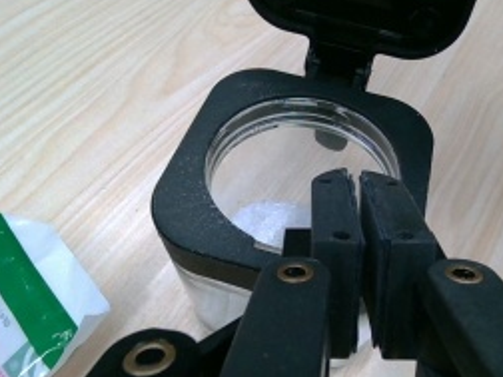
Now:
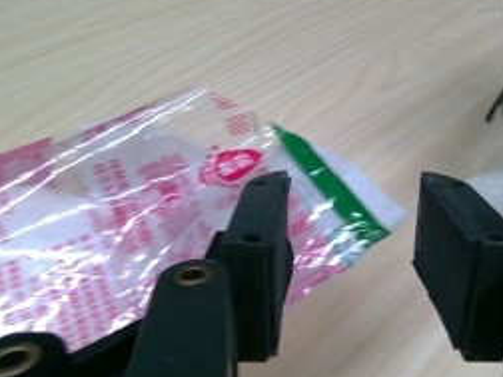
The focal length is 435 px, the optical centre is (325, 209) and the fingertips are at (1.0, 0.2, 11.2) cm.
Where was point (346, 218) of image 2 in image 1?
[34, 327]
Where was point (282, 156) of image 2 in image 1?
out of view
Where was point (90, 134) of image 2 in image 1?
out of view
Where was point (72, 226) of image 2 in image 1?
out of view
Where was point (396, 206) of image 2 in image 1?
[100, 296]
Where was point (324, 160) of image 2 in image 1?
[20, 241]
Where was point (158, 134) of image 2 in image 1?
out of view
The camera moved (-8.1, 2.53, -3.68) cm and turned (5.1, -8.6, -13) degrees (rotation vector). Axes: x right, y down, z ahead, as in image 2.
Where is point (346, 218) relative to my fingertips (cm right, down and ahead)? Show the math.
In image 1: (34, 327)
Lens distortion: small
Corrected for the turn = (34, 327) rotated by (-5.1, 8.6, 13) degrees = (94, 299)
Parallax in x = 94 - 346 = -252 px
Pixels from centre = 94 - 325 = -231 px
Depth = (focal length * move right - pixels from centre * move ahead) / parallax = (435 * (-8.1) - (-231) * (-3.68)) / (-252) = (-3523.5 - 850.08) / (-252) = -4373.58 / (-252) = 17.4 cm
Right of the camera = (x - centre x) * depth / focal length = (346 - 325) * 17.4 / 435 = 0.8 cm
Down from the camera = (y - centre y) * depth / focal length = (218 - 209) * 17.4 / 435 = 0.4 cm
From the fingertips = (right, down, depth) - fingertips = (0.8, 0.4, 17.4) - (1.0, 0.2, 11.2) = (-0.2, 0.2, 6.2) cm
Would the fingertips close on that exact spot? no
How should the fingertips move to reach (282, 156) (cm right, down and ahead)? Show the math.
In image 1: out of view, so can't triangulate
Depth by eye ~ 19.7 cm
Right of the camera = (x - centre x) * depth / focal length = (282 - 325) * 19.7 / 435 = -1.9 cm
Down from the camera = (y - centre y) * depth / focal length = (156 - 209) * 19.7 / 435 = -2.4 cm
From the fingertips = (right, down, depth) - fingertips = (-1.9, -2.4, 19.7) - (1.0, 0.2, 11.2) = (-2.9, -2.6, 8.5) cm
Would the fingertips close on that exact spot? no
